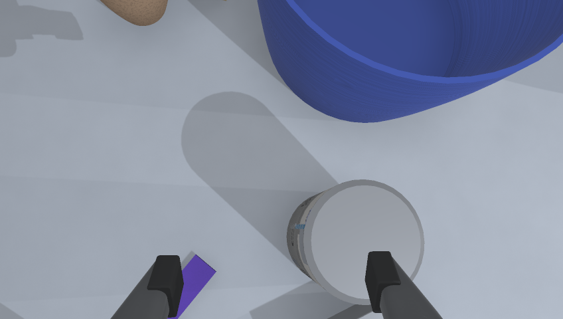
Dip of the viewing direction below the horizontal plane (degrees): 80
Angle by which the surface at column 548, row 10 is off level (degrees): 86
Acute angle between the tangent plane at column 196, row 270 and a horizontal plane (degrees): 0
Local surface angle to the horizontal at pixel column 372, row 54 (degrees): 0
